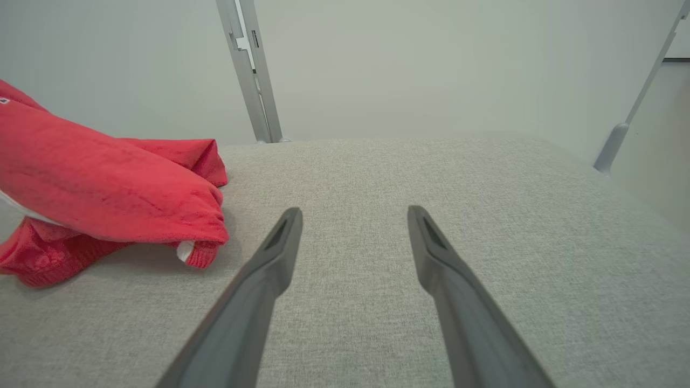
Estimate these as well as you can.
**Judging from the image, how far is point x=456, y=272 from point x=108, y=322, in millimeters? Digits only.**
238

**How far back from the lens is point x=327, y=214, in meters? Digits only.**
0.26

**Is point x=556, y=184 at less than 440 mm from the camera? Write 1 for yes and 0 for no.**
1

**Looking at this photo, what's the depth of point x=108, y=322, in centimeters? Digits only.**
18

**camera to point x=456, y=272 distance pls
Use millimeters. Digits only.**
76

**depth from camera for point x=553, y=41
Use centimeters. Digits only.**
61

